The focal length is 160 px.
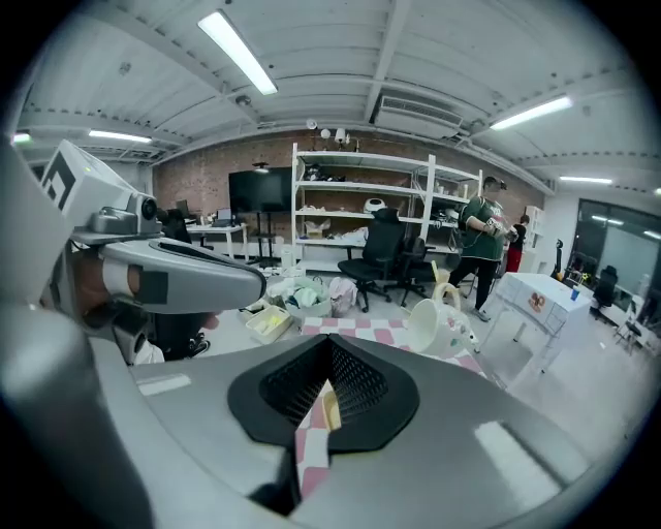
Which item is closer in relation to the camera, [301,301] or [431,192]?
[301,301]

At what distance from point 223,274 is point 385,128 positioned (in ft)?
9.829

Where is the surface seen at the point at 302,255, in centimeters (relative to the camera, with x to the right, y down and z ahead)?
(-51.7, -8.9, 279.0)

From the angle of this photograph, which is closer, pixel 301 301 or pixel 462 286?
pixel 301 301

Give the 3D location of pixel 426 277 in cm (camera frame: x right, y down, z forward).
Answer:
(107.0, 18.9, 158.6)

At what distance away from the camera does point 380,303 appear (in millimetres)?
1760

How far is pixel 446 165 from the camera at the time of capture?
83.39 inches

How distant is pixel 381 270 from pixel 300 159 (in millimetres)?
1914

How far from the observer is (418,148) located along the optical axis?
209.9cm

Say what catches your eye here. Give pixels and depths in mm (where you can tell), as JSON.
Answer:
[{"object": "container", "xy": [328, 412]}, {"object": "jug", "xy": [440, 323], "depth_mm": 207}]

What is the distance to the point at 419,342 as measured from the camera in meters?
0.250

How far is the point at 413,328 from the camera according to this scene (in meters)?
0.277

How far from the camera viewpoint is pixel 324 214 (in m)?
2.059

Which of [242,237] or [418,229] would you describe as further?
[242,237]

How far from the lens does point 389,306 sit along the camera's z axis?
5.580ft

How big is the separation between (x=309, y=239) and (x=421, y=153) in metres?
2.397

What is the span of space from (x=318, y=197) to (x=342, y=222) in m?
0.587

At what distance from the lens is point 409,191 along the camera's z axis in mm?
1871
